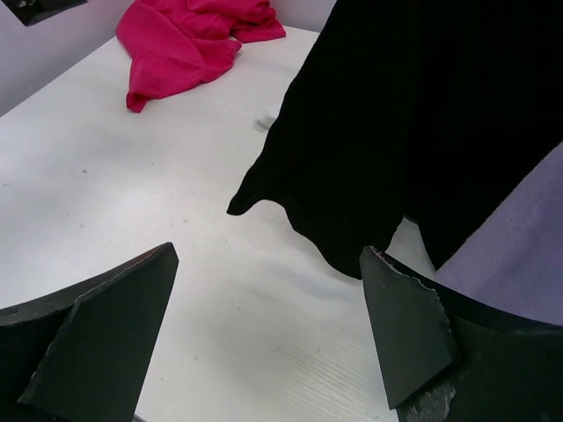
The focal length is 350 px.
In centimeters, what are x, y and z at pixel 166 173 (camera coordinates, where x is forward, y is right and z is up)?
(50.5, -16.9, 6.2)

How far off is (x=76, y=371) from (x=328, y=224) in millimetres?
233

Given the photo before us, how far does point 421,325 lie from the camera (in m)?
0.086

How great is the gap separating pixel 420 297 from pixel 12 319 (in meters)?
0.093

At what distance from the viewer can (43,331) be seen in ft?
0.222

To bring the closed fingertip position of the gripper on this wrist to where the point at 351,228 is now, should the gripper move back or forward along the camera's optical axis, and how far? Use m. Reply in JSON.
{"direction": "forward", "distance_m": 0.140}

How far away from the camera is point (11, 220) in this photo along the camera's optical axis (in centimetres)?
47.6

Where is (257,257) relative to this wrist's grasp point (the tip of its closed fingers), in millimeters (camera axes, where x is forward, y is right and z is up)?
(266, -23, -33)

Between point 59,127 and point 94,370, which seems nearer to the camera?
point 94,370

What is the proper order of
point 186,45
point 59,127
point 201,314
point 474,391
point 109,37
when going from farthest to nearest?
point 109,37, point 186,45, point 59,127, point 201,314, point 474,391

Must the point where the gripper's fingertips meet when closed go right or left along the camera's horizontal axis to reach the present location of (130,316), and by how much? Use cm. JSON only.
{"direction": "left", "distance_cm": 4.1}

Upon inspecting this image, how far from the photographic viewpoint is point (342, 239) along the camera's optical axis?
302 millimetres

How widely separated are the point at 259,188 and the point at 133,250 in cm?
24.1

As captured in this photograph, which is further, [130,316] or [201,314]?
[201,314]

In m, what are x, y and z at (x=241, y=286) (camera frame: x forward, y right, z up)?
(0.395, -0.046, -0.080)

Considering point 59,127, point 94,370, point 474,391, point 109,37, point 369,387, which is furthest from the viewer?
point 109,37

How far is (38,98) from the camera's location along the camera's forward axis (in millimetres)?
639

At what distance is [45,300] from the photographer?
8.6 cm

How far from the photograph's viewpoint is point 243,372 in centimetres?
34.2

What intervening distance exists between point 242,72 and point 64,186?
0.360 meters

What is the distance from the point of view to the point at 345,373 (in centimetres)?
33.4

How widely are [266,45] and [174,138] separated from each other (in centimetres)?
29.5

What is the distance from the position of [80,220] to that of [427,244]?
0.451m

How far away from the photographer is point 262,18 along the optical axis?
27.18 inches

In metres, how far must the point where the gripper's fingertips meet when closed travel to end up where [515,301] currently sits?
0.121

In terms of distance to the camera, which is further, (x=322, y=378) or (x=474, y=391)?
(x=322, y=378)

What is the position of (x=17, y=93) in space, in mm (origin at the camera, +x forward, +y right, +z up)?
(656, -510, 236)
